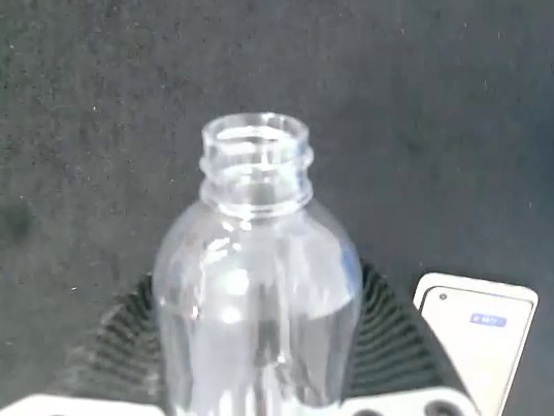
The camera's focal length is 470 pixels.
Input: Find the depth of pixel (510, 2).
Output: 9.1 in.
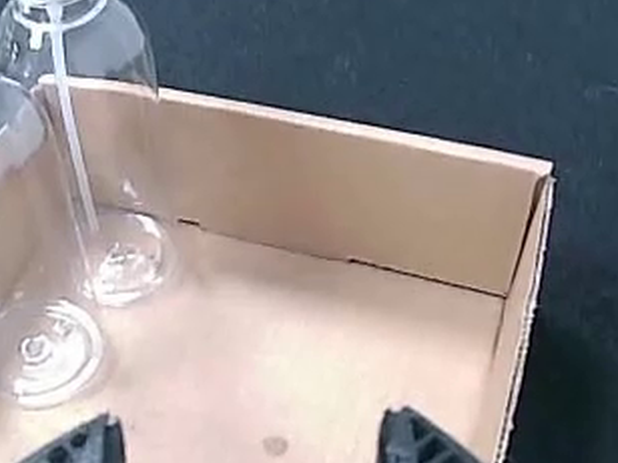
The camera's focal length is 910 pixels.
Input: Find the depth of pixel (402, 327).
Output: 10.2 in.
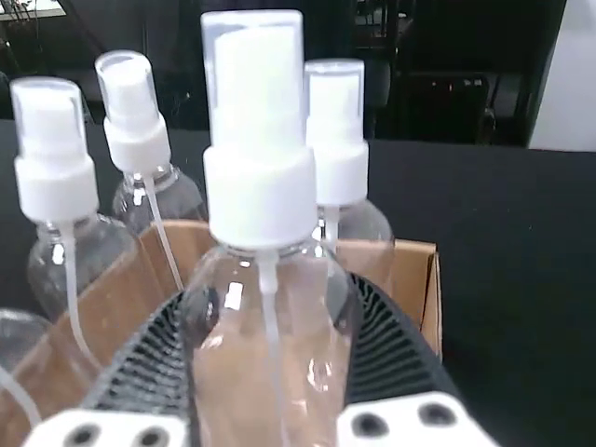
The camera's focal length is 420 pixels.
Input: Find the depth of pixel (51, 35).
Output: 67.7 in.
